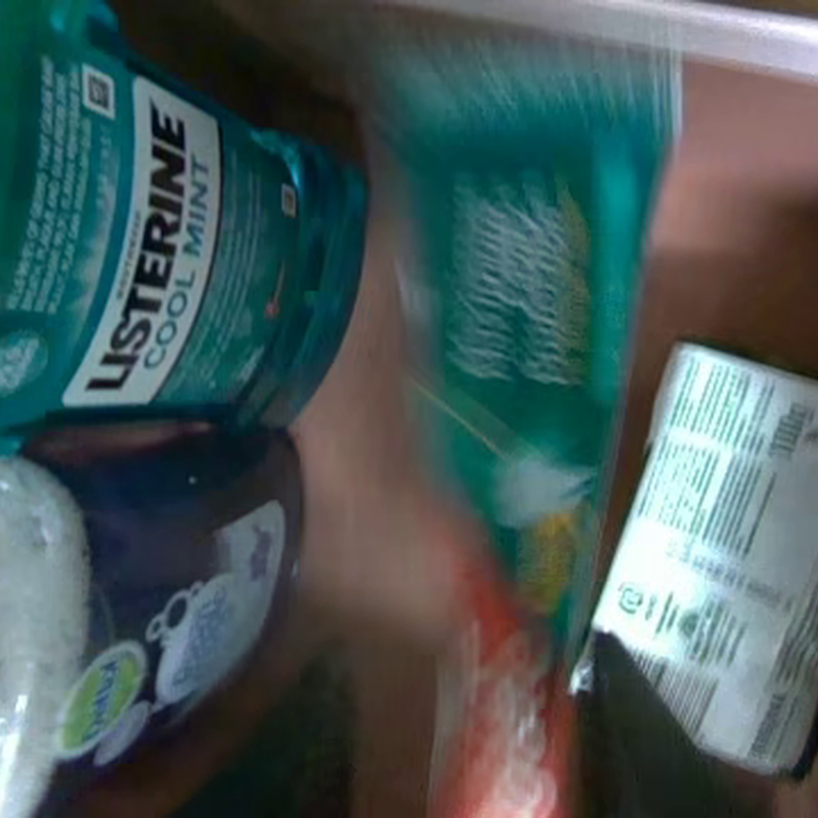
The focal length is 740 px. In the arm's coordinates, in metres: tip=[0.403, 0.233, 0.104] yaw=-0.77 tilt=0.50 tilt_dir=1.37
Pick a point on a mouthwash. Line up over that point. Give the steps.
Mouthwash: at (32, 251)
Going straight down, the gripper lands at: (556, 530)
Offset right in the image ≈ -0.060 m
Offset up in the image ≈ 0.057 m
Image right, in the arm's axes = (cos(yaw), sin(yaw)) = (cos(-0.77), sin(-0.77)) = (0.718, -0.696)
Image up, in the arm's axes = (-sin(yaw), cos(yaw)) = (0.696, 0.718)
Move = offset right * image right + offset up * image up = -0.060 * (0.718, -0.696) + 0.057 * (0.696, 0.718) = (-0.003, 0.083) m
Target = tip + move = (0.403, 0.233) + (-0.003, 0.083) = (0.400, 0.316) m
Length of the move = sqrt((-0.003)^2 + 0.083^2) = 0.083 m
Lined up to begin with (within 0.02 m)? 0.083 >= 0.02, so no
